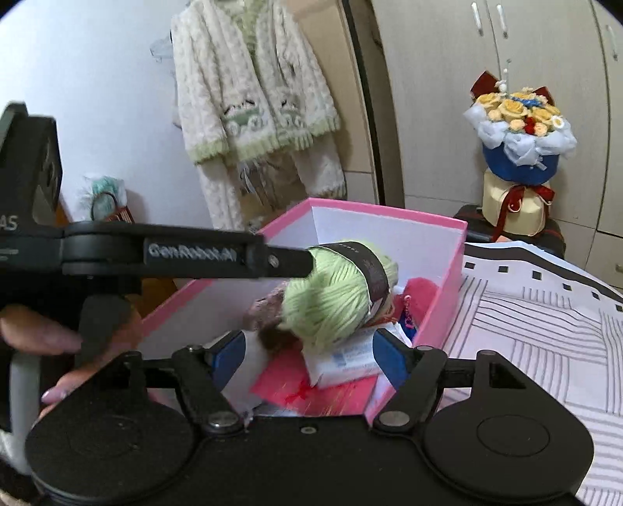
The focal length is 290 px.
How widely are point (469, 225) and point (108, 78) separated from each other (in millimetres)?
1568

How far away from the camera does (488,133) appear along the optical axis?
46.0cm

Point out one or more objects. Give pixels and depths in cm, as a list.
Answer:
- brown yarn ball (269, 311): 27.0 cm
- white packet (343, 360): 21.8 cm
- red card (312, 393): 21.4 cm
- striped bedcover (545, 331): 24.2 cm

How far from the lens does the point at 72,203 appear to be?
0.98 metres

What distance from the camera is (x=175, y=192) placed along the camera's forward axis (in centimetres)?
134.4

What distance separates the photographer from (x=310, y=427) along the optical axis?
0.06 meters

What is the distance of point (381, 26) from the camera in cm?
63.1

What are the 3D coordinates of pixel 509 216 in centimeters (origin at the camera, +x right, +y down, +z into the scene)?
(48.7, -12.9, 57.3)

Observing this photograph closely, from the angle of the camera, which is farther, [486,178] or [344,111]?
[344,111]

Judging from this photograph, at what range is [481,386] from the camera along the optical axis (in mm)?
65

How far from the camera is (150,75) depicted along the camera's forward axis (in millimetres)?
1017

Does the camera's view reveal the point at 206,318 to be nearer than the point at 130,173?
Yes

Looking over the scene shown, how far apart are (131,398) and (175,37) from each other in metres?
1.02

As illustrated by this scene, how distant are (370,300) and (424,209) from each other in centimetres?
83.9

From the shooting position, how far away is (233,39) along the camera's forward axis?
680 millimetres

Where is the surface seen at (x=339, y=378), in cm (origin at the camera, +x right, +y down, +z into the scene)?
(2.5, 8.5, 21.6)

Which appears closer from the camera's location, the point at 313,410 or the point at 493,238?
the point at 313,410

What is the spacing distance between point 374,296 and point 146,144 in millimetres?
1395
